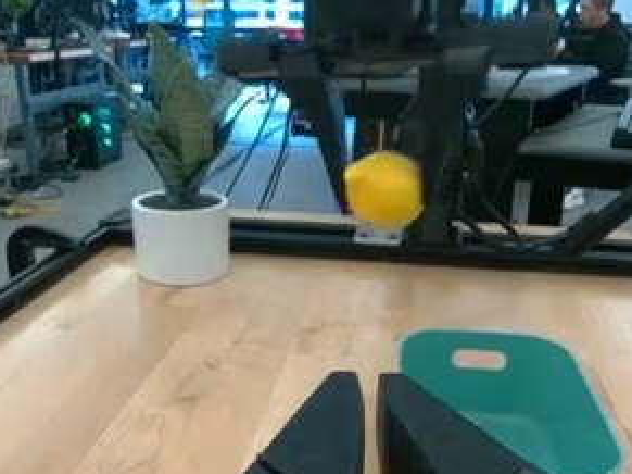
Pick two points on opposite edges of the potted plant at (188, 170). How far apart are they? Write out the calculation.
Actual size ~ 23.8 cm
Opposite edges: (153, 27), (215, 280)
Size in pixels = sqrt((215 - 153)**2 + (280 - 27)**2) = 260 px
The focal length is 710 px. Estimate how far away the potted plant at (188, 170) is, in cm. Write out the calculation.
Distance from the camera = focal length * actual size / size in pixels = 710 * 23.8 / 260 = 65.0 cm
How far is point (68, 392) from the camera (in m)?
0.486
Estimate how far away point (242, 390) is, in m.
0.493
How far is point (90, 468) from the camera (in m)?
0.403
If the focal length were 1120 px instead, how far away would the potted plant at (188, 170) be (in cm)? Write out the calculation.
Distance from the camera = focal length * actual size / size in pixels = 1120 * 23.8 / 260 = 102.5 cm
